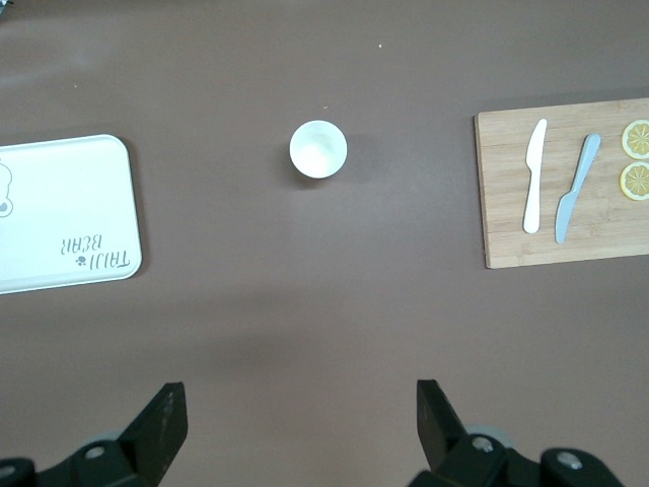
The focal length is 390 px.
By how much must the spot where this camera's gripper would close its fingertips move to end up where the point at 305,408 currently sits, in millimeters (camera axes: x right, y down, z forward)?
(-22, 196, 450)

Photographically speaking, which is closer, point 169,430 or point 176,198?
point 169,430

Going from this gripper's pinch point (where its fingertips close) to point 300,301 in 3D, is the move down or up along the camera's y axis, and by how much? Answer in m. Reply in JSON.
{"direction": "down", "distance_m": 0.028}

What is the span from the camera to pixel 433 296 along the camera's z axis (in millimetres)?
612

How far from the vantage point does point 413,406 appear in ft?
2.021

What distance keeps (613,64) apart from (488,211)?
11.95 inches

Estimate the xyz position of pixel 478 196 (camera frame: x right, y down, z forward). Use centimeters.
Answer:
(23.5, -7.6, 60.8)

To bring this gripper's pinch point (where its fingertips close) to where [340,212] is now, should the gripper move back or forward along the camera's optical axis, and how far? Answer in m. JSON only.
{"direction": "forward", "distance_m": 0.443}

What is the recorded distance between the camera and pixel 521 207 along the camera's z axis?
0.599 metres

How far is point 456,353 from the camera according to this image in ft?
2.016

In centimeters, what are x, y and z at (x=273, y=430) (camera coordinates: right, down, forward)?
(-8.4, 29.2, 61.4)

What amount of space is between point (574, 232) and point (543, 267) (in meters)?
0.070

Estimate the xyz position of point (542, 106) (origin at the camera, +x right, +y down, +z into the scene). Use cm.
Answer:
(33.5, -21.7, 60.6)

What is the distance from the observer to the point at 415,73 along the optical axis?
1.974 ft

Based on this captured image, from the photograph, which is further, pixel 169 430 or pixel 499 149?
pixel 499 149

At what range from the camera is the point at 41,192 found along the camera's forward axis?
59.5 cm

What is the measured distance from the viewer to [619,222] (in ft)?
1.974

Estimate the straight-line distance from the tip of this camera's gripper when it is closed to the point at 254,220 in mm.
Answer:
463

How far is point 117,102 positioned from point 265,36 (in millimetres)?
249

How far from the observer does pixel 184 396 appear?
0.153m

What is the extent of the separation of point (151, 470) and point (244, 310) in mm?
495

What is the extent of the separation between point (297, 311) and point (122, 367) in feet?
0.943

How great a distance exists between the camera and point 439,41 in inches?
23.64

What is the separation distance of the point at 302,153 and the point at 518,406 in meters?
0.516
